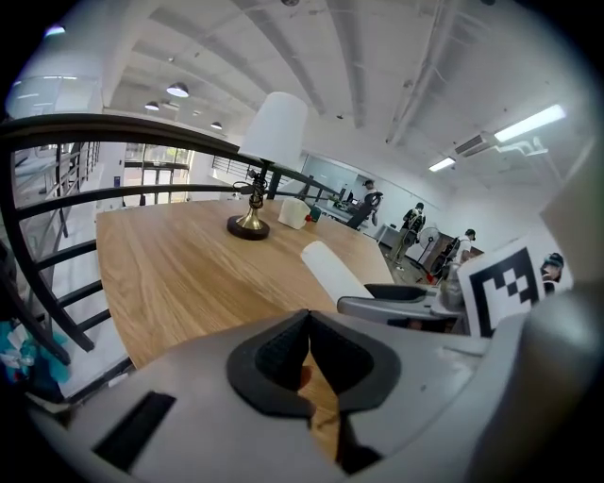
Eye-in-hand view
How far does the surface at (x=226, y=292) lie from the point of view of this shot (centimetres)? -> Approx. 20.3 cm
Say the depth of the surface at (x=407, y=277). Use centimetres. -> Approx. 281.3 cm
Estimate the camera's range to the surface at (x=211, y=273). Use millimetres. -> Approx. 225 mm
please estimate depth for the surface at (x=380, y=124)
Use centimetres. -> Approx. 325.8 cm
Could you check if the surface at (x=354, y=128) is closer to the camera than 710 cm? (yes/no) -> Yes
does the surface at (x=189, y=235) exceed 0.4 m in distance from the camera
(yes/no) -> No
